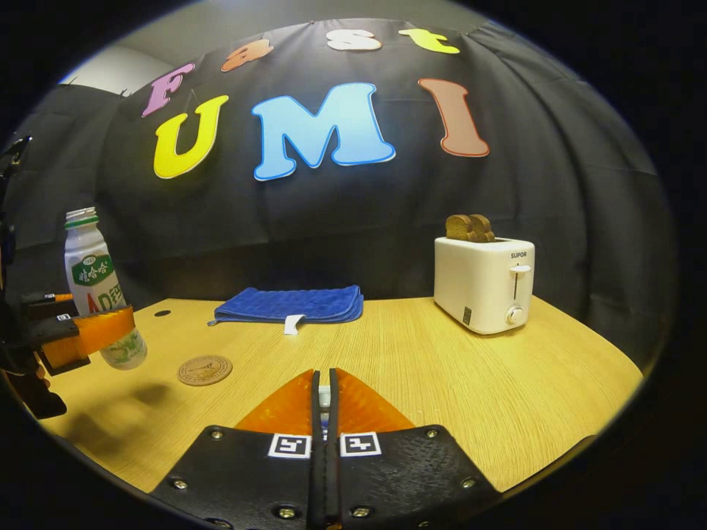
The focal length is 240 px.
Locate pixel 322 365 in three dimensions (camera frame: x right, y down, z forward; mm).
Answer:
(-39, 155, 290)

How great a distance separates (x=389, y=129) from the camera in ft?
1.64

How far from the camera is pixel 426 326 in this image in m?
0.40

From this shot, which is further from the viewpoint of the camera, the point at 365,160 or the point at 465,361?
the point at 365,160

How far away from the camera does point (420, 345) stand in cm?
33.0

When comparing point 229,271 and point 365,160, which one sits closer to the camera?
point 365,160

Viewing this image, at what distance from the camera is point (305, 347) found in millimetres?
345

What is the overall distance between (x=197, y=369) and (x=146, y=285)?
56.3cm

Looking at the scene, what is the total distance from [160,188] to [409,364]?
33.78 inches

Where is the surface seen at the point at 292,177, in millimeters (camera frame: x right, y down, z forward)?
(-146, -250, 533)

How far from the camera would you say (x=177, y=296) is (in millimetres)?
610

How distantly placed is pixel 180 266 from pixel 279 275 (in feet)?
1.13

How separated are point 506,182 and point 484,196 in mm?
99

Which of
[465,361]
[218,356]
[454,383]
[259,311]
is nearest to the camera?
[454,383]

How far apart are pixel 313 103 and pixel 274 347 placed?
67.6cm

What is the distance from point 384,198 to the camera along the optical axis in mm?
536

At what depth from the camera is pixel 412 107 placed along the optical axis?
48.4cm

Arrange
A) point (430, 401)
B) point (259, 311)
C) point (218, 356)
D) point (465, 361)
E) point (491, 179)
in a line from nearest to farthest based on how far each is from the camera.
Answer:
point (430, 401), point (465, 361), point (218, 356), point (259, 311), point (491, 179)

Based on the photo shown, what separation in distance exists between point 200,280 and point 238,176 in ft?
1.22

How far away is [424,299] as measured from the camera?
0.55m

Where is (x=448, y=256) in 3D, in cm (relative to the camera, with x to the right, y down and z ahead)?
(18.4, -1.9, 43.1)

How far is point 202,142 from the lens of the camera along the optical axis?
49.8 cm

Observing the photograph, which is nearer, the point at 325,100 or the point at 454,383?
the point at 454,383
